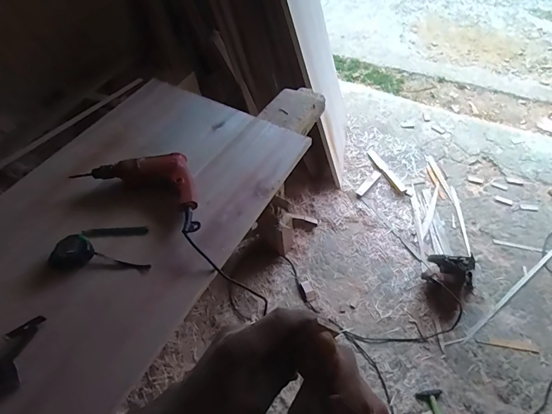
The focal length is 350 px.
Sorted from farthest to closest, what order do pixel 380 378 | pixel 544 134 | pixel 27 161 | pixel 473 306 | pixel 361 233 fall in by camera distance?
pixel 544 134
pixel 361 233
pixel 473 306
pixel 380 378
pixel 27 161

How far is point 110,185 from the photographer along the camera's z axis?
0.834m

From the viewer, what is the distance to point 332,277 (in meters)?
1.513

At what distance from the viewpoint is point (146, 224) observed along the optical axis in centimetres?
78.7

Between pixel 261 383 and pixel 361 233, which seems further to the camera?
pixel 361 233

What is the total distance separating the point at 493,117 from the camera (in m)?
2.274

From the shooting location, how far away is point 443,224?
1671mm

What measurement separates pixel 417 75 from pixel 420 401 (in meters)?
2.234

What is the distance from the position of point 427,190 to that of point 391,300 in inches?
26.19

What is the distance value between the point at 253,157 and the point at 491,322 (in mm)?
1183

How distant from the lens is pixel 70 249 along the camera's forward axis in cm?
72.7

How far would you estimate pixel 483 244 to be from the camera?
1.591 metres

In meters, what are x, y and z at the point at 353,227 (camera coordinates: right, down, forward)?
(0.372, 0.100, 1.661)

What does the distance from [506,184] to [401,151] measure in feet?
1.829

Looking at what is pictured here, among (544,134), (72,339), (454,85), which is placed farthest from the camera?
(454,85)

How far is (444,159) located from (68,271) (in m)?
1.865

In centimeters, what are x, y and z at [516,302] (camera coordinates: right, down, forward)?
(99.8, 39.6, 141.1)

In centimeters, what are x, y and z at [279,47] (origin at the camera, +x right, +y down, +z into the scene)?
(1.9, -71.0, 154.1)

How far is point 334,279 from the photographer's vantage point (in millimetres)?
1508

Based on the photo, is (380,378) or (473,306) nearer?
(380,378)

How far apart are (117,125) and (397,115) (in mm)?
1763

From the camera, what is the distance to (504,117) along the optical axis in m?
2.273

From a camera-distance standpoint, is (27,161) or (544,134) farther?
(544,134)
